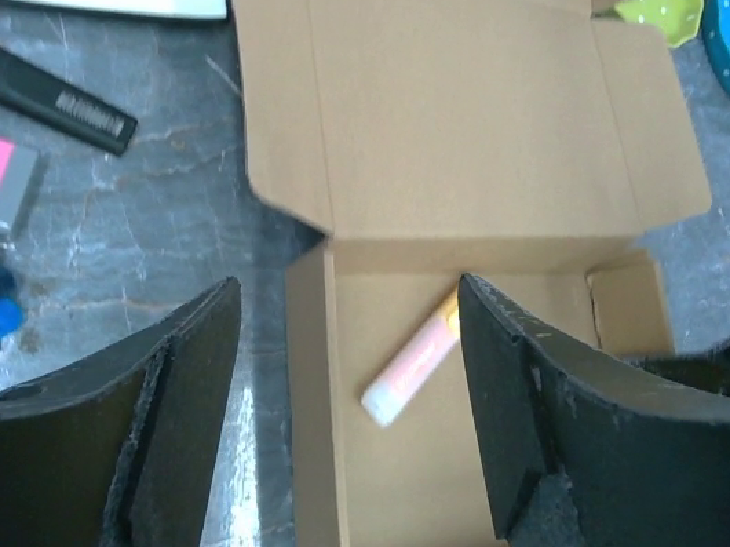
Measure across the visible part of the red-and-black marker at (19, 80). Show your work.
True size ~ 2.3 cm
Edge pixels: (8, 107), (27, 64)
Size in pixels = sqrt((27 - 8)**2 + (107 - 64)**2) = 47 px
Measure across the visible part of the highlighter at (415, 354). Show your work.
True size ~ 2.2 cm
Edge pixels: (405, 346), (433, 370)
Size in pixels = sqrt((433 - 405)**2 + (370 - 346)**2) = 37 px
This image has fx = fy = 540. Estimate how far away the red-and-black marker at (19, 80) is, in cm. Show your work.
Distance = focal length * true size / size in pixels = 540 * 2.3 / 47 = 26.4 cm
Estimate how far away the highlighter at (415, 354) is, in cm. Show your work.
Distance = focal length * true size / size in pixels = 540 * 2.2 / 37 = 32.1 cm
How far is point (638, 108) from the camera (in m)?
0.401
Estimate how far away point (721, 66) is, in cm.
59.0
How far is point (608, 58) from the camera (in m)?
0.402
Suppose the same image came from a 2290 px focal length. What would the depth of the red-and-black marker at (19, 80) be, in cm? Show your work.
Distance = focal length * true size / size in pixels = 2290 * 2.3 / 47 = 112.1 cm
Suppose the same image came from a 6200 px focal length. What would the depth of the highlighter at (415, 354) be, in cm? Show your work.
Distance = focal length * true size / size in pixels = 6200 * 2.2 / 37 = 368.6 cm
